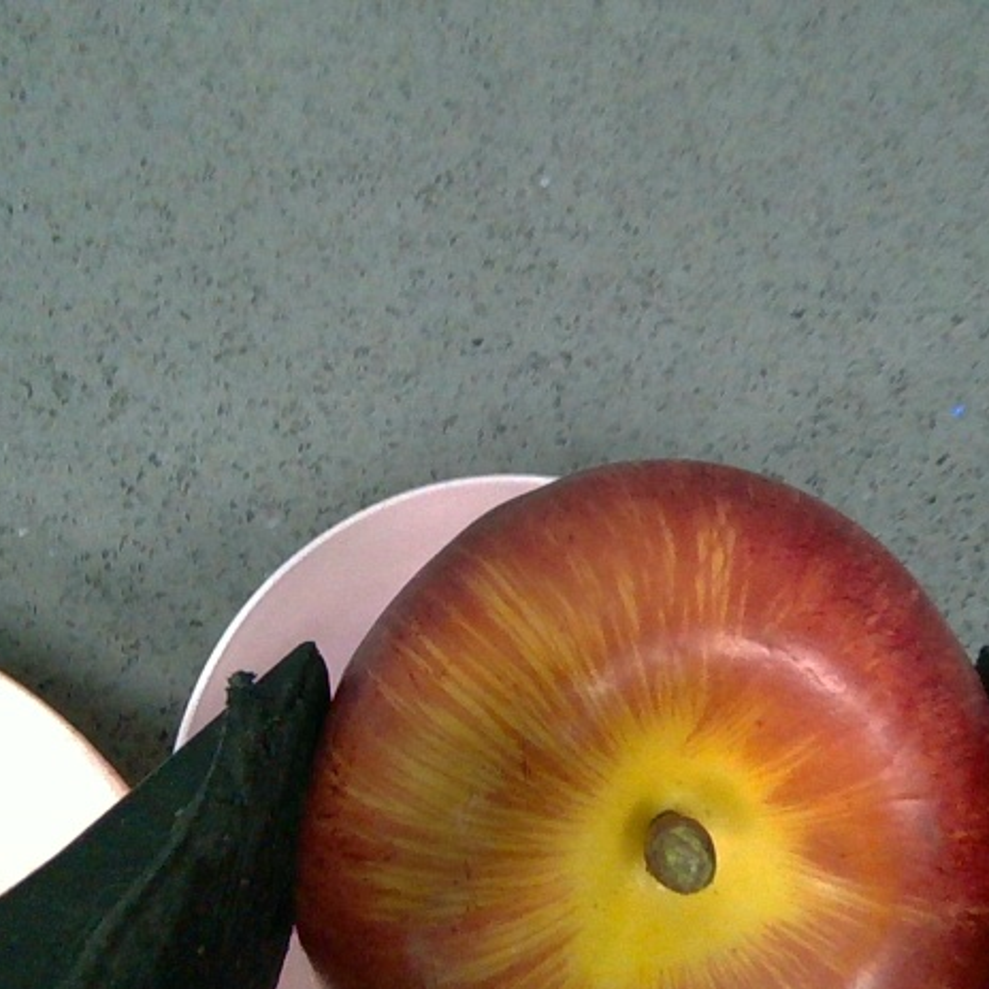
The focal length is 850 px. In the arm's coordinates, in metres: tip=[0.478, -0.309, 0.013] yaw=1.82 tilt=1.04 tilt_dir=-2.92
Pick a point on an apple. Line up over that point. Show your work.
Apple: pixel (659, 747)
Spot straight below the gripper: (647, 678)
Offset right in the image ≈ -0.004 m
Offset up in the image ≈ -0.015 m
Image right, in the arm's axes = (cos(yaw), sin(yaw)) = (cos(1.82), sin(1.82)) = (-0.247, 0.969)
Image up, in the arm's axes = (-sin(yaw), cos(yaw)) = (-0.969, -0.247)
Move = offset right × image right + offset up × image up = -0.004 × (-0.247, 0.969) + (-0.015) × (-0.969, -0.247) = (0.016, 0.000) m
Target = tip + move = (0.478, -0.309) + (0.016, 0.000) = (0.494, -0.309) m
Length of the move = √(0.016² + 0.000²) = 0.016 m
Lined up before the move (within 0.02 m)? 0.016 < 0.02, so yes
